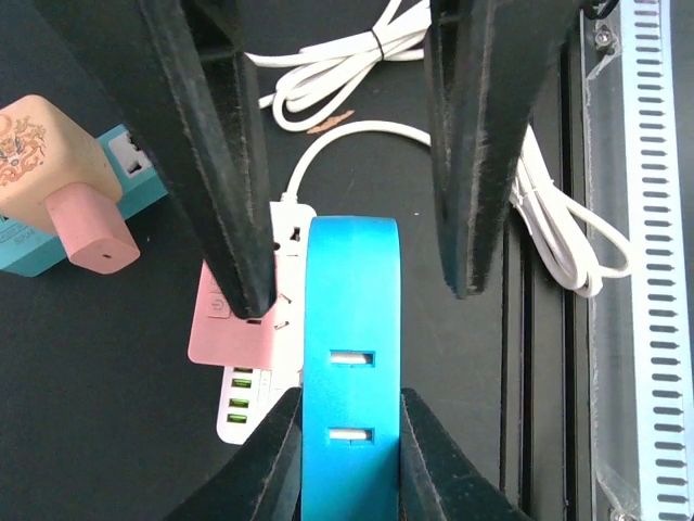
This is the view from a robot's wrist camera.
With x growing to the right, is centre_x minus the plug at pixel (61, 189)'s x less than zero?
No
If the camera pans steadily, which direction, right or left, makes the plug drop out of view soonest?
Right
